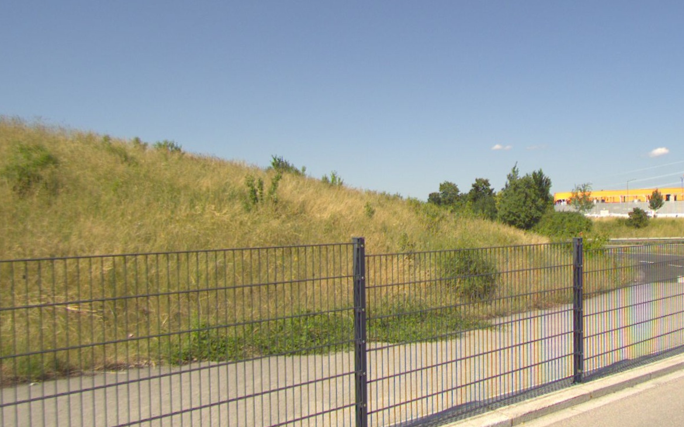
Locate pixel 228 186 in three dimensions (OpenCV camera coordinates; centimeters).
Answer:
(-369, -84, 1997)

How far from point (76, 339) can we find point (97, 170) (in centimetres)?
1118

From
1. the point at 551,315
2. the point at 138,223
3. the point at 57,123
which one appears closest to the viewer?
the point at 551,315

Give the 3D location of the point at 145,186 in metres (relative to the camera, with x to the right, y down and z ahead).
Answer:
(-5.48, -0.72, 17.37)

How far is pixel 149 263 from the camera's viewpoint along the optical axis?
12798 millimetres

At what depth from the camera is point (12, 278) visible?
9.93 metres

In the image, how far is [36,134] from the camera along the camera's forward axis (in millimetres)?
22230

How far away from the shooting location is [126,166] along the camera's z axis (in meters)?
20.6

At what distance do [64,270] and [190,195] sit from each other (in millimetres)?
7087

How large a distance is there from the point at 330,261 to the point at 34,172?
7676 millimetres

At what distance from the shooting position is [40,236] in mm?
12557

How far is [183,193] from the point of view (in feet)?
56.1

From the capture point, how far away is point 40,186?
50.8ft

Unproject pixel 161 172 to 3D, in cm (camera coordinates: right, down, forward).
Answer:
(-608, -133, 2090)

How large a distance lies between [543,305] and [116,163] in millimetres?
13029

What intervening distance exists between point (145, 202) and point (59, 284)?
6.28 m

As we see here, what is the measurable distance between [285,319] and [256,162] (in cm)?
2177

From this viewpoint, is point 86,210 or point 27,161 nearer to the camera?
point 86,210

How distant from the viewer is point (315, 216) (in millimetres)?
18728

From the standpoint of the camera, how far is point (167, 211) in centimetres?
1534

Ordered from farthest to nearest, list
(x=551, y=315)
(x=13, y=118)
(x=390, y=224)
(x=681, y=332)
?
(x=13, y=118), (x=390, y=224), (x=551, y=315), (x=681, y=332)

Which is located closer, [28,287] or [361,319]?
[361,319]
